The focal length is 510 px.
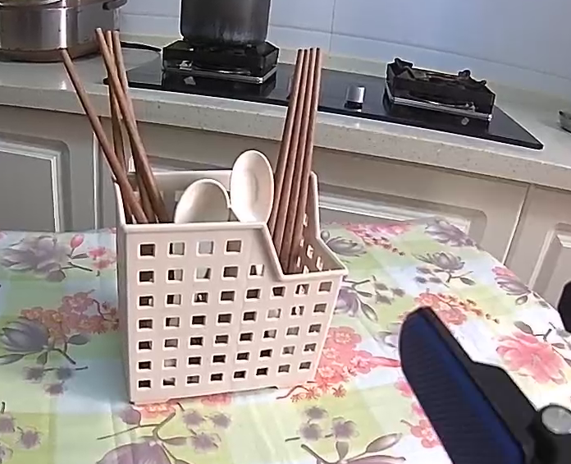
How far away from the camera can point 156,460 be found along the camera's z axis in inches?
11.68

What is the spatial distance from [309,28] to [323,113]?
0.560 m

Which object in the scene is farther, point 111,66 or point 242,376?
point 242,376

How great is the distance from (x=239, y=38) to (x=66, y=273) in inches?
25.76

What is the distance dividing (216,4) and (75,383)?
0.793 meters

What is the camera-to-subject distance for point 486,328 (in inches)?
19.06

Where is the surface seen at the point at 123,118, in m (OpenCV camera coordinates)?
(-0.106, -0.074, 0.316)

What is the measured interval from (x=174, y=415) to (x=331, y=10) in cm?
113.6

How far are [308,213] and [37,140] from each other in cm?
68.7

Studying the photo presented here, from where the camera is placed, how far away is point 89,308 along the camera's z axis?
1.393ft

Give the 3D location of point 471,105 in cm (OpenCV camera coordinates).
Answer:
(37.4, -23.6, 93.3)

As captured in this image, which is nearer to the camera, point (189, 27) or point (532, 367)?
point (532, 367)

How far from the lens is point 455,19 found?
118.5cm

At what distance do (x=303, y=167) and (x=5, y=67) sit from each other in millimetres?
878

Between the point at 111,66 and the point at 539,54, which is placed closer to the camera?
the point at 111,66

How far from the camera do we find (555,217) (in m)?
0.787

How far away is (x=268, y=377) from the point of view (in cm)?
36.3

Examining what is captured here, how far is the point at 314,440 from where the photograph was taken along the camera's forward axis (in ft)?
1.102

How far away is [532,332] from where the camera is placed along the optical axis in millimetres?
484

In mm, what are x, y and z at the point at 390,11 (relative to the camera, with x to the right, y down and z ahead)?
(289, -550, 1199)

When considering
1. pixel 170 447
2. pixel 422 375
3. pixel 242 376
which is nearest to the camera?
pixel 422 375

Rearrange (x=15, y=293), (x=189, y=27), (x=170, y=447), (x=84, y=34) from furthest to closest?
(x=84, y=34), (x=189, y=27), (x=15, y=293), (x=170, y=447)

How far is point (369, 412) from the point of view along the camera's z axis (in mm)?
367
